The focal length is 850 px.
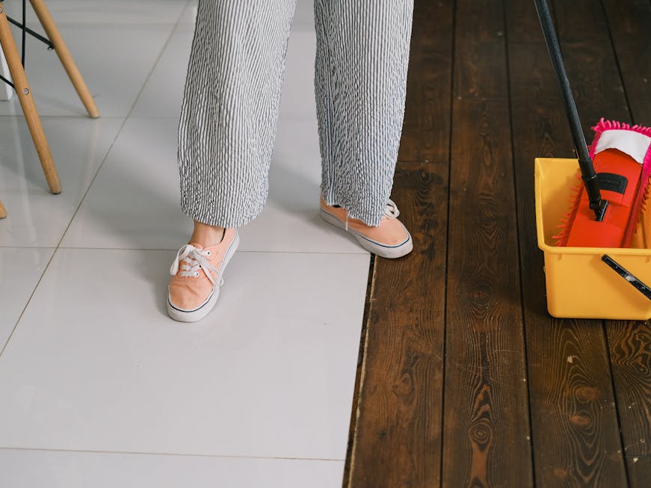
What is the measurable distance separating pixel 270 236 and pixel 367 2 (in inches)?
20.4

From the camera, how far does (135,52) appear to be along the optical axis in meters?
2.25

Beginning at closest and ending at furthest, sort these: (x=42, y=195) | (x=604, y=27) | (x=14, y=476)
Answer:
1. (x=14, y=476)
2. (x=42, y=195)
3. (x=604, y=27)

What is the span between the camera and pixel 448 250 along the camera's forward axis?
1560 millimetres

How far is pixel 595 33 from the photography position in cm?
225

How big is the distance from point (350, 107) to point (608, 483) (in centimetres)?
69

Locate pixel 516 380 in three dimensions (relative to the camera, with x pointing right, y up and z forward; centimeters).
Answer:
(29, -21, 129)

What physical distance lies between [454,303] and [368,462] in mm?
362

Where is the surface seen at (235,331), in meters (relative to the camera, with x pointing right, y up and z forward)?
(-0.15, -0.15, 1.42)

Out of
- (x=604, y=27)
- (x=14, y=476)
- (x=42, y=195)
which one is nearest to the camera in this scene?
(x=14, y=476)

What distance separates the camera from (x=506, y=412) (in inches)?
49.1

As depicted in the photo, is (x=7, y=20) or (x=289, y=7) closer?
(x=289, y=7)

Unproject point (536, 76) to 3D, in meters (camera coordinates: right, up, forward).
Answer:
(0.52, 0.41, 2.08)

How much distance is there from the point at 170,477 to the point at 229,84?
0.57 metres

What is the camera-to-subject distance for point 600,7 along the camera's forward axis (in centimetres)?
238

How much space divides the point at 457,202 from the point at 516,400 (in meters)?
0.52

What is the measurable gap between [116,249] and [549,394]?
833mm

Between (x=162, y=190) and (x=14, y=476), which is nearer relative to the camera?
(x=14, y=476)

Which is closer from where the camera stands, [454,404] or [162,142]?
[454,404]

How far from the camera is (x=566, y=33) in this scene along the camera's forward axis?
226cm

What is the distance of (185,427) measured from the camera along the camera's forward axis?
49.6 inches

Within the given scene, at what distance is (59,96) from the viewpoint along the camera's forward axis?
2071 millimetres

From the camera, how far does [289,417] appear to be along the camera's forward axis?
126cm
